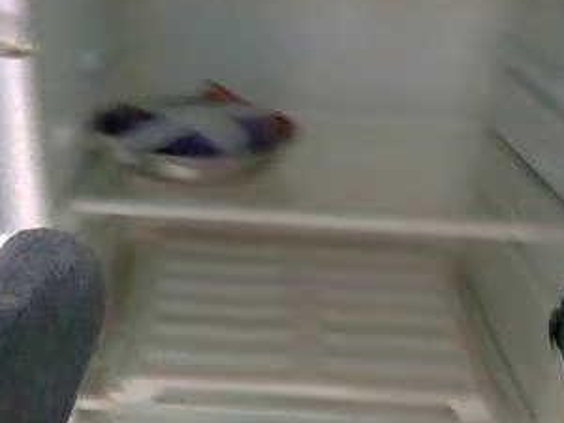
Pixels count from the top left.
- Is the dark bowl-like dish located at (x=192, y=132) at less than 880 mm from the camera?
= Yes.
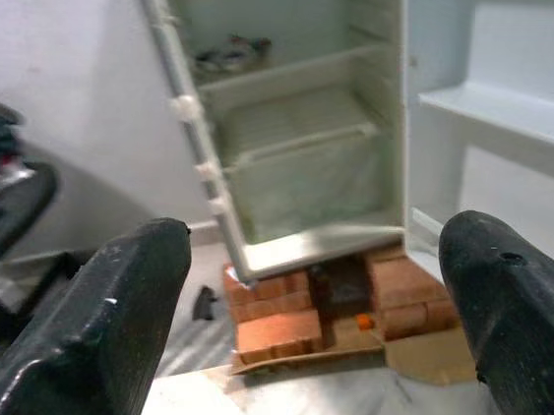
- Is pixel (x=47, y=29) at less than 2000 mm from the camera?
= Yes.
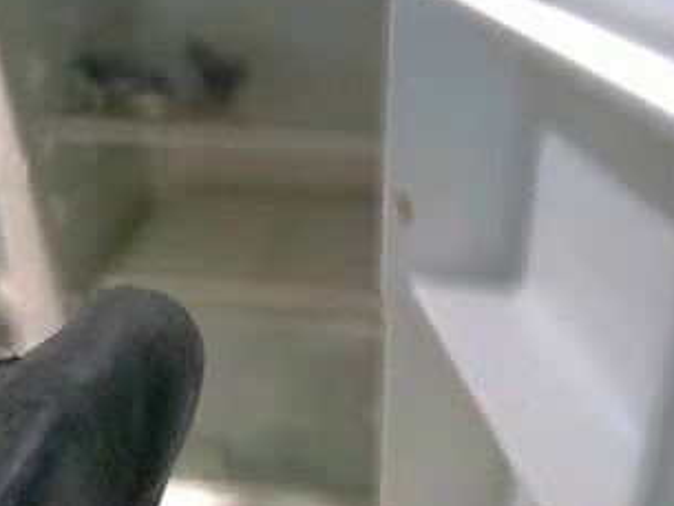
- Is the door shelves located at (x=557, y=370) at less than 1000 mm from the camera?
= Yes.
